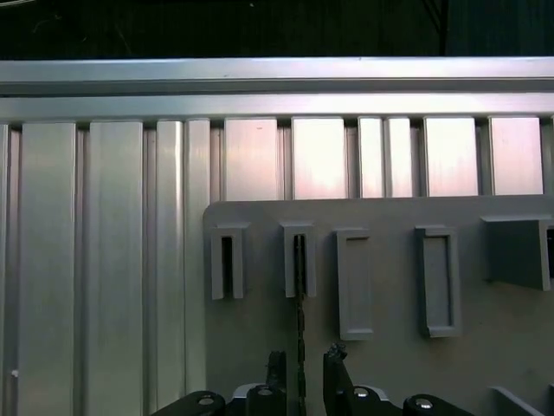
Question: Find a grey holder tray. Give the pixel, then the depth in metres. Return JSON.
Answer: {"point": [390, 364], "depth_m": 0.191}

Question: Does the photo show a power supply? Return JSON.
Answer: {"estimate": false}

